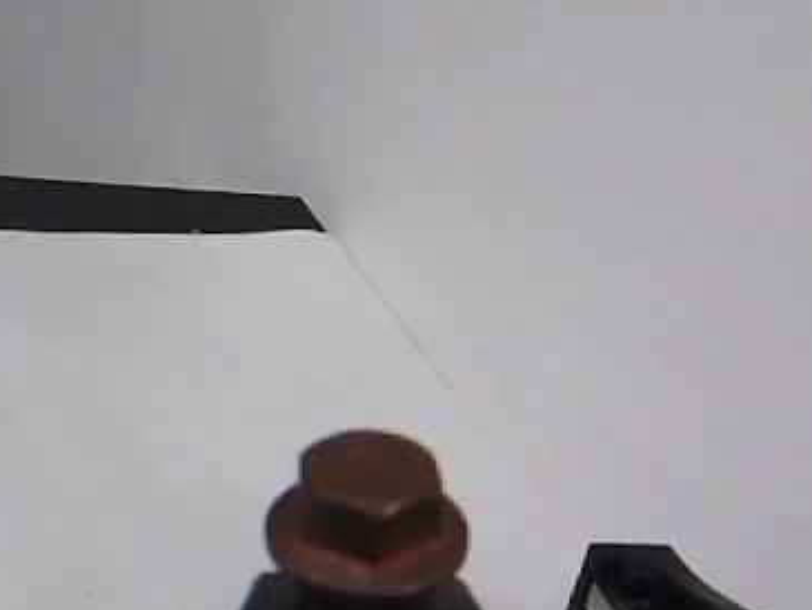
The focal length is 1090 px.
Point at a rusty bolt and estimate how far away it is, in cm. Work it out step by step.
Location: (370, 524)
Opposite edges: (270, 514), (461, 514)
Apparent size = 461 − 270 = 191 px
True size ≈ 1.9 cm
Depth = focal length × true size / apparent size = 1090 × 1.9 / 191 = 10.8 cm
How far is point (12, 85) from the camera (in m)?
1.04
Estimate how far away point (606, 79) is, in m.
0.72
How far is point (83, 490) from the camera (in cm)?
51.9
